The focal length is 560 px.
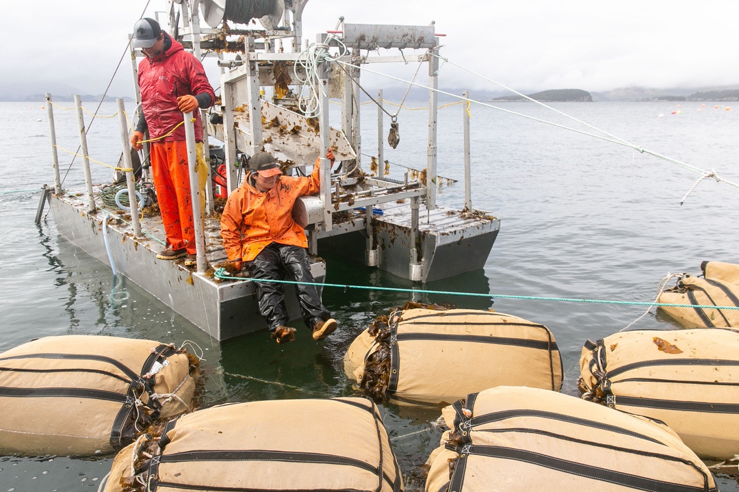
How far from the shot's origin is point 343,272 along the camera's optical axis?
9200 millimetres

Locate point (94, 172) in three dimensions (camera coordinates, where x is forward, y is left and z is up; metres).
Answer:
(23.66, 11.75, 3.12)

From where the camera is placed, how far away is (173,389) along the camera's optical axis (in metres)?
4.90

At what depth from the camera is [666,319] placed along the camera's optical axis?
24.9 ft

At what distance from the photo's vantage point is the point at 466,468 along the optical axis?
3.52m

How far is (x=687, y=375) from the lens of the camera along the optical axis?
4.44 metres

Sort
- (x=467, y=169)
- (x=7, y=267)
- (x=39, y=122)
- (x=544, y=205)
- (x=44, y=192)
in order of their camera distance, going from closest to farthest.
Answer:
1. (x=467, y=169)
2. (x=7, y=267)
3. (x=44, y=192)
4. (x=544, y=205)
5. (x=39, y=122)

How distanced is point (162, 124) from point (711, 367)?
5.95m

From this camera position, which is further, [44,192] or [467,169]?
[44,192]

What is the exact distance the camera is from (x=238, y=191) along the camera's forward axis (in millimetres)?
6267

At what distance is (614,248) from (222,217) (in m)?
8.10

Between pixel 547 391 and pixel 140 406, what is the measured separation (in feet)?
10.5

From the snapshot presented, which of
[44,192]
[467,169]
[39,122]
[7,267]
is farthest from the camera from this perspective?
[39,122]

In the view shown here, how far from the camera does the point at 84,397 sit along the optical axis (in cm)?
447

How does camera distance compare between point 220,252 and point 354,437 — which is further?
point 220,252

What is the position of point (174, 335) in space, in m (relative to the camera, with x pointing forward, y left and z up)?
(6.97, 2.45, -1.13)

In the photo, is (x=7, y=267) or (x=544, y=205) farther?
(x=544, y=205)

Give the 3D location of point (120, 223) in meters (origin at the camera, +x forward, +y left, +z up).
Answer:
(8.74, 3.92, 0.35)

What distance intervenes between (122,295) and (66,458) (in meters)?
4.10

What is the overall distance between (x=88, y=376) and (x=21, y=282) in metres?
5.84

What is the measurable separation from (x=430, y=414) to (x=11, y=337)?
557cm

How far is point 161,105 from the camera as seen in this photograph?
6.35m

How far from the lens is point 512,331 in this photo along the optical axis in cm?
502
